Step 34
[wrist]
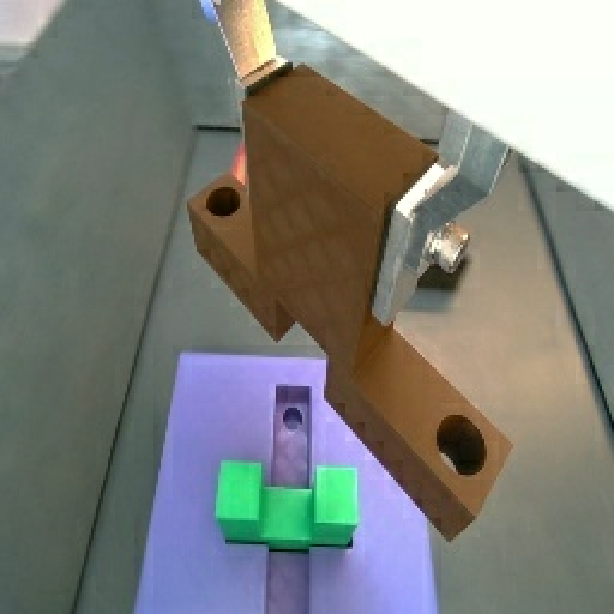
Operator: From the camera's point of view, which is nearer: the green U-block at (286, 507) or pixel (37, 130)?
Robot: Between pixel (37, 130) and the green U-block at (286, 507), the nearer to the camera turns out to be the green U-block at (286, 507).
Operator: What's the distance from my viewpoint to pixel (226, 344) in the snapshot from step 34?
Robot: The camera is separated from pixel (226, 344) in the snapshot from step 34 by 18 inches.
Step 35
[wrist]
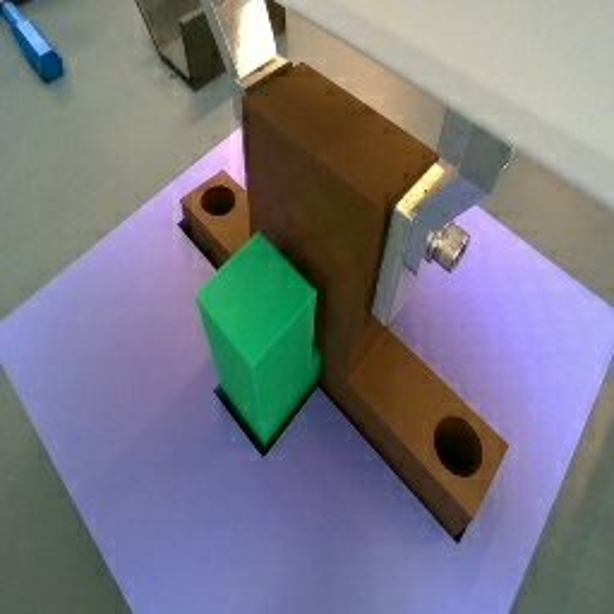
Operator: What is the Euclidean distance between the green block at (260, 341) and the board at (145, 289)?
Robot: The real-world distance between the green block at (260, 341) and the board at (145, 289) is approximately 4 inches.
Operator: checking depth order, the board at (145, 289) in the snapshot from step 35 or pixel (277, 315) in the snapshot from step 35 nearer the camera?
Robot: The board at (145, 289) in the snapshot from step 35 and pixel (277, 315) in the snapshot from step 35 differ in depth, and the closer of them is pixel (277, 315) in the snapshot from step 35.
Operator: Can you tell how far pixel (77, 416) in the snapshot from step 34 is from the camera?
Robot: The distance between the lens and pixel (77, 416) in the snapshot from step 34 is 14 inches.
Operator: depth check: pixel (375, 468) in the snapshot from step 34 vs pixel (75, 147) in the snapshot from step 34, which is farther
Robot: Of pixel (375, 468) in the snapshot from step 34 and pixel (75, 147) in the snapshot from step 34, the more remote from the camera is pixel (75, 147) in the snapshot from step 34.
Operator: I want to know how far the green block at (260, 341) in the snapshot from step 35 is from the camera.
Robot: The green block at (260, 341) in the snapshot from step 35 has a depth from the camera of 5 inches.
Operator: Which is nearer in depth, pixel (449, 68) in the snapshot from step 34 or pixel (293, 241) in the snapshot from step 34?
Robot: Measured from the camera, the closer of pixel (449, 68) in the snapshot from step 34 and pixel (293, 241) in the snapshot from step 34 is pixel (449, 68) in the snapshot from step 34.
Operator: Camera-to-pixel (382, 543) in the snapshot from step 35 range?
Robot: The range from the camera to pixel (382, 543) in the snapshot from step 35 is 6 inches.
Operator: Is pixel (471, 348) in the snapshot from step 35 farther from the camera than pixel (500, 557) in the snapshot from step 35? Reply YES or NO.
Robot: YES
